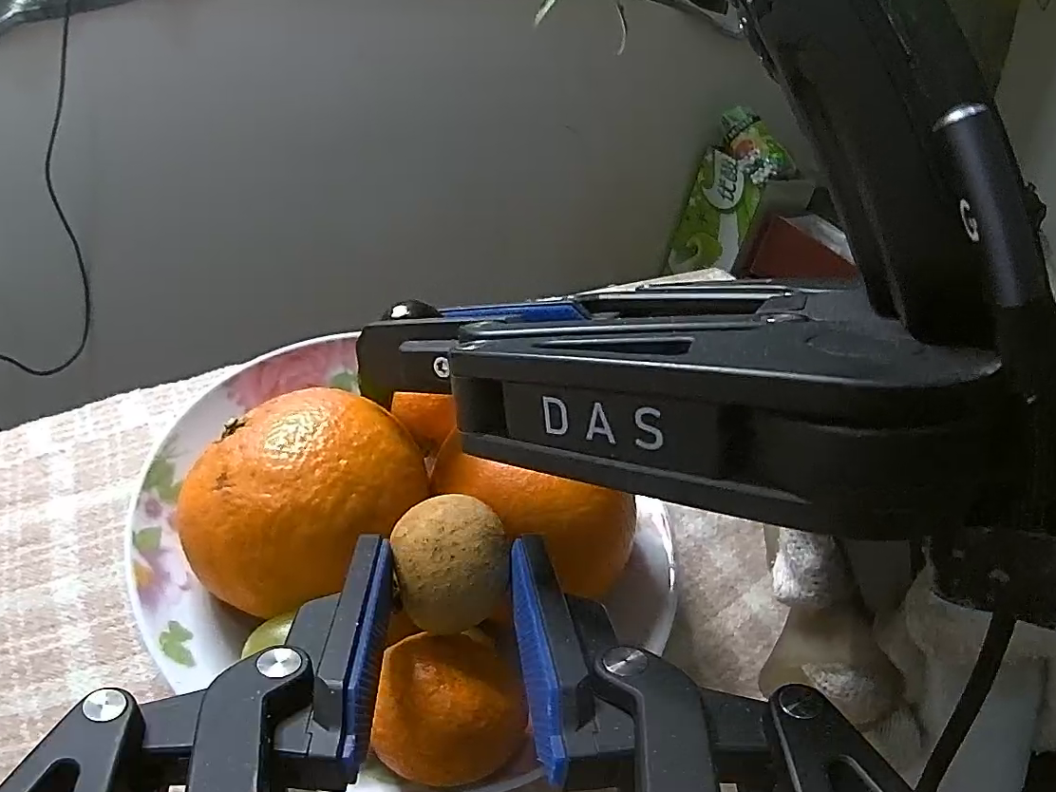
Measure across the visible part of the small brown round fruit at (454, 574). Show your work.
True size ≈ 2.9 cm
Edge pixels: (441, 495), (464, 629)
Apparent size = sqrt((464 - 441)^2 + (629 - 495)^2) = 136 px
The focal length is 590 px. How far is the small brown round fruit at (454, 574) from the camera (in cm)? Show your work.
Depth = focal length * true size / apparent size = 590 * 2.9 / 136 = 12.6 cm
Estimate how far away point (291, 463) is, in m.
0.137
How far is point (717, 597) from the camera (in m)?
0.206
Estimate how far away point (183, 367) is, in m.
0.567
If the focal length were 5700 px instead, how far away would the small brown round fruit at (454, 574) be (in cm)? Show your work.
Depth = focal length * true size / apparent size = 5700 * 2.9 / 136 = 121.5 cm
